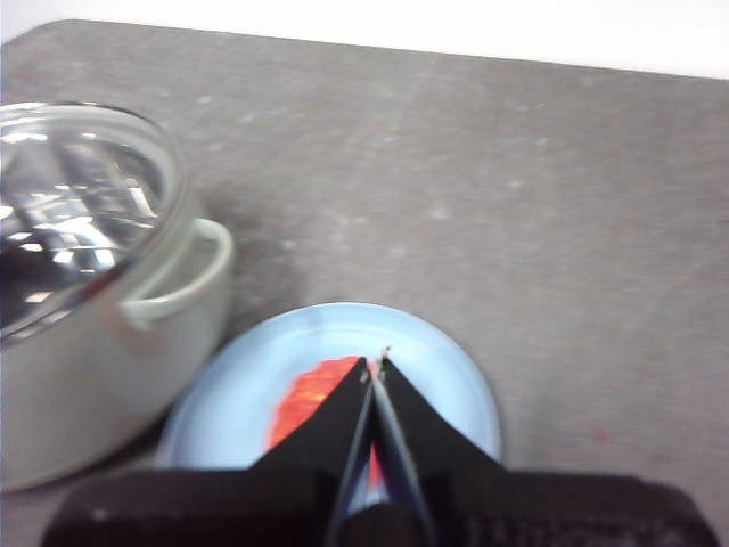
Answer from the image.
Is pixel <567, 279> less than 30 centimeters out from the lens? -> no
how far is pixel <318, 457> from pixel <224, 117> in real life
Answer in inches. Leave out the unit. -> 24.0
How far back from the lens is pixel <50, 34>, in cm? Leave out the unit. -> 84.3
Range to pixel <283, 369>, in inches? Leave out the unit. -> 14.6
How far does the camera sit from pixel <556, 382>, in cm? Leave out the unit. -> 35.8
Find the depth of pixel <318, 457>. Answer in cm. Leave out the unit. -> 8.2
